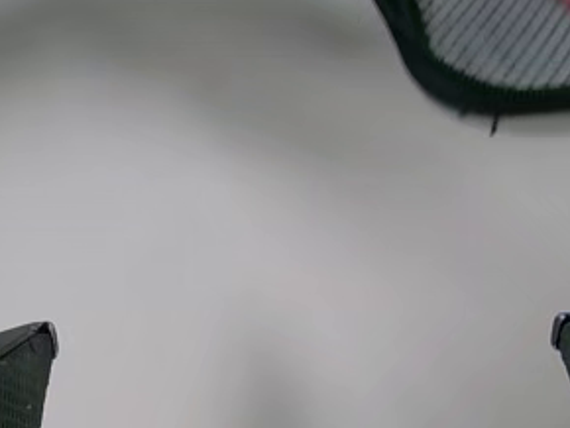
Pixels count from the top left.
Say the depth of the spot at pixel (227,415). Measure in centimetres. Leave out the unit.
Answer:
18
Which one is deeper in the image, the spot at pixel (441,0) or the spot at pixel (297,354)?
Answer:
spot at pixel (441,0)
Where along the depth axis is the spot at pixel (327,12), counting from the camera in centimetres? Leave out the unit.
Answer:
27
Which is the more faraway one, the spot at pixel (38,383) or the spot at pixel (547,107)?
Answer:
spot at pixel (547,107)
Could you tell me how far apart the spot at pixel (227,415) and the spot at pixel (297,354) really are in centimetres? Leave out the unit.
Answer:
2
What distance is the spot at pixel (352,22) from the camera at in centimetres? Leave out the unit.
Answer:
27
